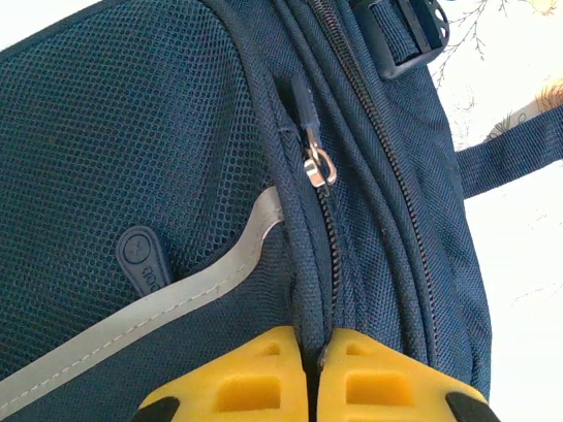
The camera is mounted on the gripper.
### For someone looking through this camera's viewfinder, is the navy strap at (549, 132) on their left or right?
Right

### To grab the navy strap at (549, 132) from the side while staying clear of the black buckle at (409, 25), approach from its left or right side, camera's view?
Right

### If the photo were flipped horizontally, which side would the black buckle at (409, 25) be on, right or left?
Left

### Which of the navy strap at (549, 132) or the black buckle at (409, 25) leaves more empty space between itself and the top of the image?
The navy strap

